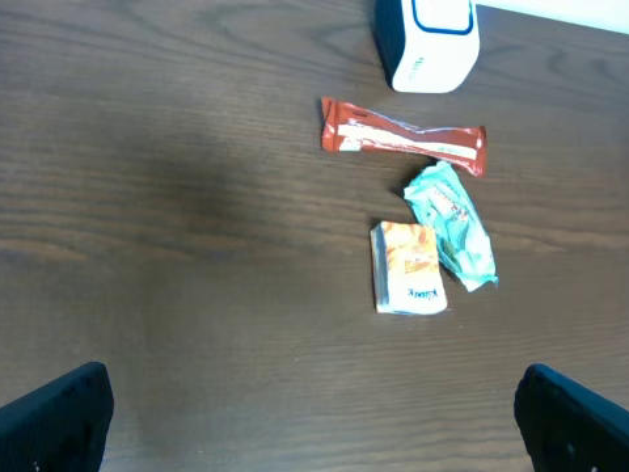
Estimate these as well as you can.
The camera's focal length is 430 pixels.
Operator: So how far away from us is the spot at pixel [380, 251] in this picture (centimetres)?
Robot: I'd say 35.0 centimetres.
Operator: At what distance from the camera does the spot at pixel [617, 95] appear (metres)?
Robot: About 0.569 metres.
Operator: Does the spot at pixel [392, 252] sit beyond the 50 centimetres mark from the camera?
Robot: no
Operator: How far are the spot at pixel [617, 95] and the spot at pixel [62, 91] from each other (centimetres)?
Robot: It comes to 65.9 centimetres.
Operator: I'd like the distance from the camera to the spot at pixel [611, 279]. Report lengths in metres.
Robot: 0.441 metres, roughly.
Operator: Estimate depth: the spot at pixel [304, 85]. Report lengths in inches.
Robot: The depth is 16.5 inches.
